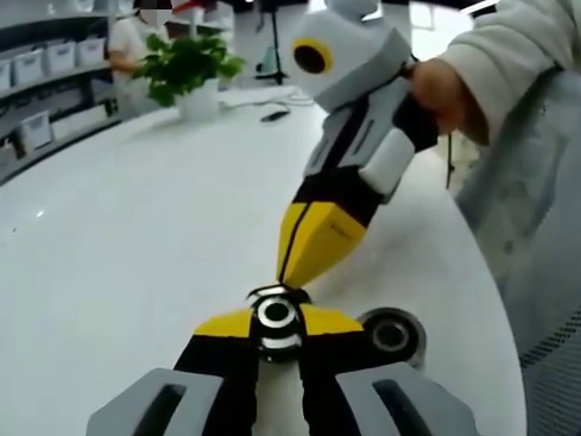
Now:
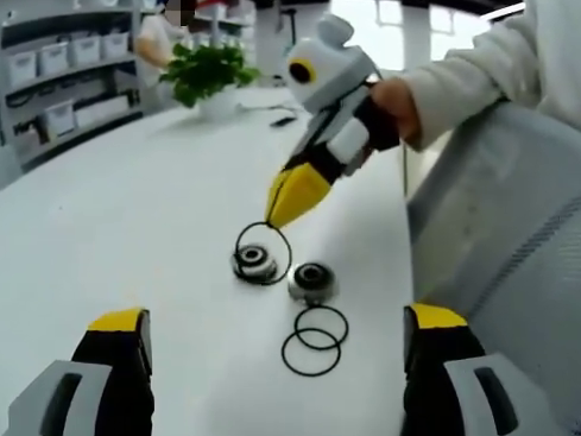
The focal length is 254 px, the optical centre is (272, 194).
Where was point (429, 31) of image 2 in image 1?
[410, 27]
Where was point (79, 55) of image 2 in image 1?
[53, 63]
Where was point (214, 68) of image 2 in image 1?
[194, 59]
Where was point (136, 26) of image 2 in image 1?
[111, 32]
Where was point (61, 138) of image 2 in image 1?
[37, 151]
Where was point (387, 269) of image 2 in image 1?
[470, 296]
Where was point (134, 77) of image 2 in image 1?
[112, 86]
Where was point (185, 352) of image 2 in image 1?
out of view
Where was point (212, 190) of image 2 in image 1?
[197, 200]
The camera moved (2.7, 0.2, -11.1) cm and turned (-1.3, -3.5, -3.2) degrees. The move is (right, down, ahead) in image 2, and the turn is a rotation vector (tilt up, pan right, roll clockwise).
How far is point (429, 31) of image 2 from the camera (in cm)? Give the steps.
Same point in image 1: (410, 27)
Lens distortion: too large to triangulate
Estimated depth ~ 344.0 cm
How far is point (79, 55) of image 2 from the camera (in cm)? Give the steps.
Same point in image 1: (53, 63)
Lens distortion: too large to triangulate
Estimated depth ~ 140.3 cm
